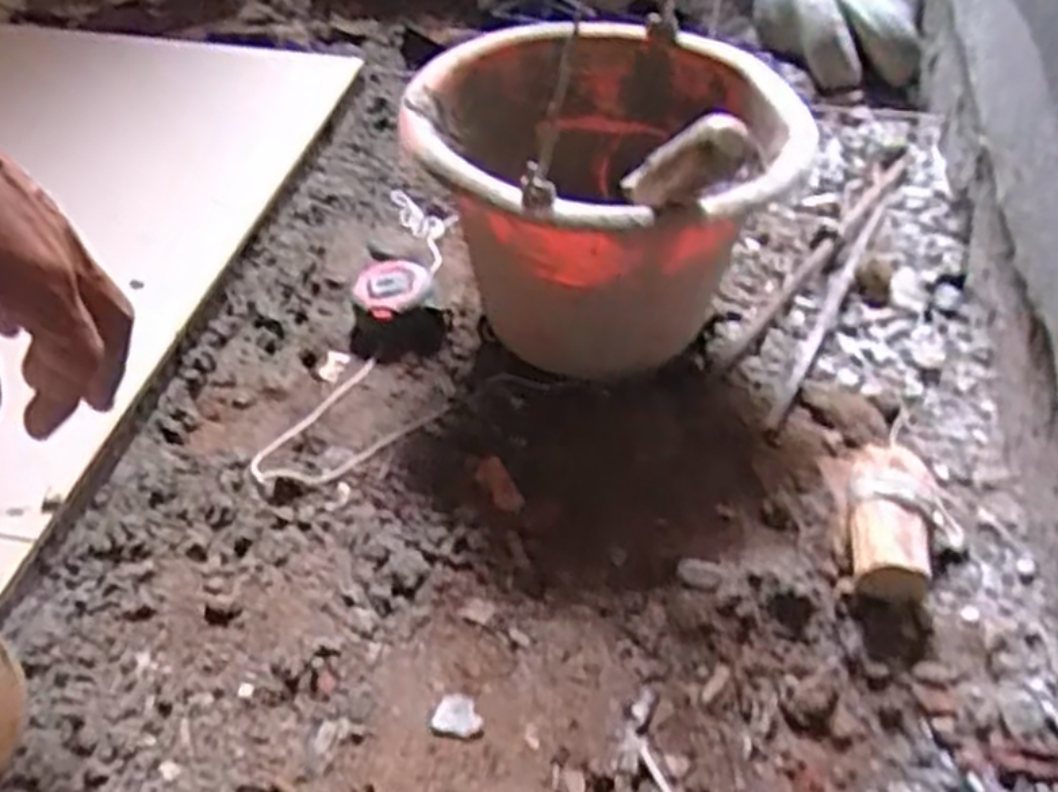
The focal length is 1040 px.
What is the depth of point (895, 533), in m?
0.574
